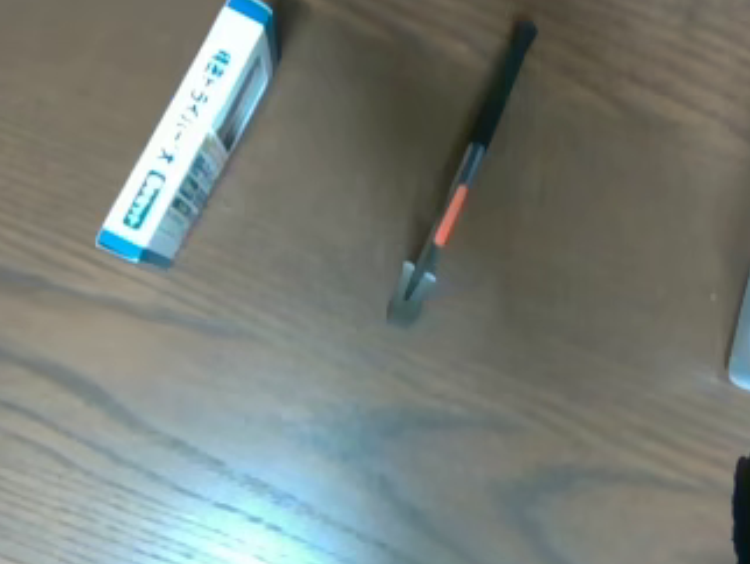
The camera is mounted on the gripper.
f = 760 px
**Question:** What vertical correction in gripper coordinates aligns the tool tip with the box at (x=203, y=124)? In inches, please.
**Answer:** Down 1.6 inches

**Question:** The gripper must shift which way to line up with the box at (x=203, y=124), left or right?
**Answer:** Left

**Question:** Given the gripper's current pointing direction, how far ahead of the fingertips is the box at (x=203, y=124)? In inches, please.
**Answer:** 10.1 inches

